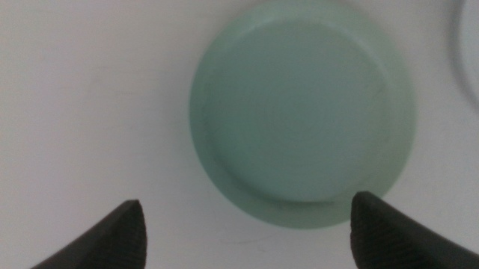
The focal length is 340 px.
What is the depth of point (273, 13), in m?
0.277
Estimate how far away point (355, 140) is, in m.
0.286
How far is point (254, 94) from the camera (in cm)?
27.2
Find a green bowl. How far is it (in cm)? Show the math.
Position in the image: (301, 112)
Edge pixels: (189, 114), (415, 114)
Apparent size = 415 - 189 = 226 px
True size ≈ 19.3 cm
Distance = focal length · true size / apparent size = 340 · 19.3 / 226 = 29.0 cm
